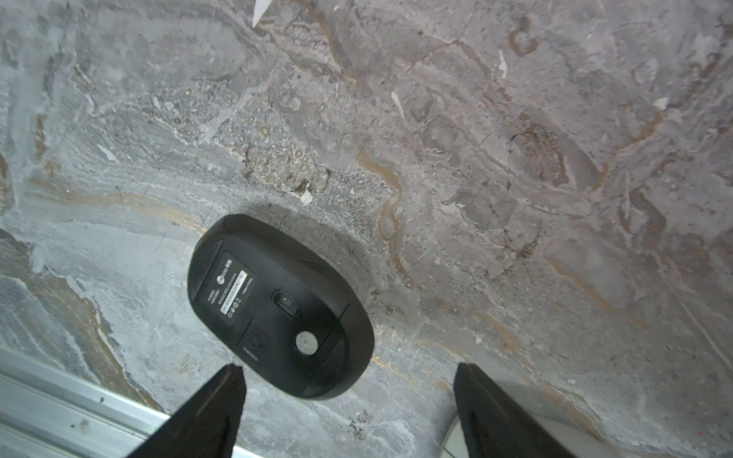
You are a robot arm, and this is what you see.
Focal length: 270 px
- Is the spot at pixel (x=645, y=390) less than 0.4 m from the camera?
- yes
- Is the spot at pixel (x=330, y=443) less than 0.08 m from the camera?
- no
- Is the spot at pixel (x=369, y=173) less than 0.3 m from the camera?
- yes
